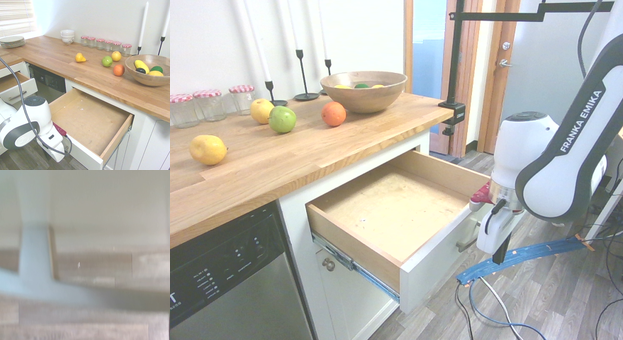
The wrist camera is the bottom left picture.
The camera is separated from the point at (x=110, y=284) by 846 mm.
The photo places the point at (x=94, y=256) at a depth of 852 mm.
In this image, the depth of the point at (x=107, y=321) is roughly 838 mm.
